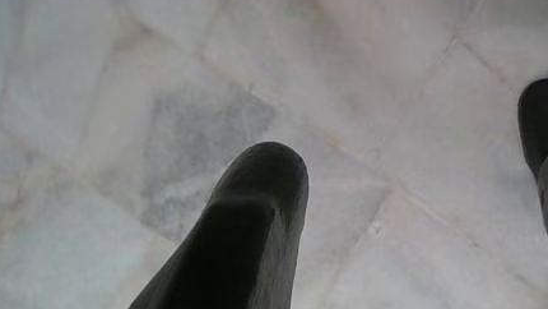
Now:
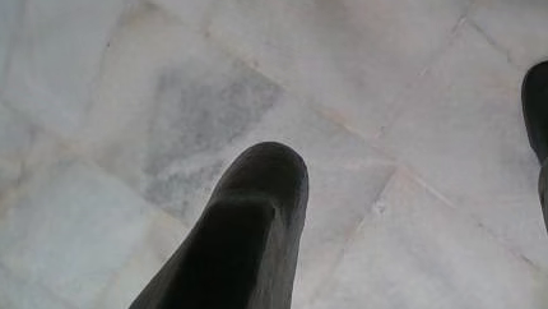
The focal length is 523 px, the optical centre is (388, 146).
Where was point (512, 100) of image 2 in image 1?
[506, 119]
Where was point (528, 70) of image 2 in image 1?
[522, 89]
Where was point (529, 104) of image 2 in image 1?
[524, 121]
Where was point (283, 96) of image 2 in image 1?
[278, 118]
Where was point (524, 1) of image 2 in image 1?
[515, 22]
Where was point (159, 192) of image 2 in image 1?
[155, 215]
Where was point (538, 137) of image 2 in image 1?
[534, 154]
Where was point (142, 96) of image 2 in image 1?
[138, 119]
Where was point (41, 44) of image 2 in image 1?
[38, 69]
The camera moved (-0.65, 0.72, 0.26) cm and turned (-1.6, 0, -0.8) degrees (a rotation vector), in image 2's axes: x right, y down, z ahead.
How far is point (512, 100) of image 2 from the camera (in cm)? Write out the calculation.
Same point in image 1: (506, 119)
Lens distortion: small
Corrected for the turn = (506, 119) rotated by (1.6, 0, 0.8) degrees = (507, 106)
Shift in y = 106 - 100 = 6 px, too small to triangulate
Depth ≈ 58.9 cm
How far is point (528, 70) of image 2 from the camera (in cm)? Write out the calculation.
Same point in image 1: (522, 89)
Lens distortion: small
Corrected for the turn = (522, 89) rotated by (1.6, 0, 0.8) degrees = (523, 76)
Shift in y = 76 - 70 = 6 px, too small to triangulate
Depth ≈ 58.2 cm
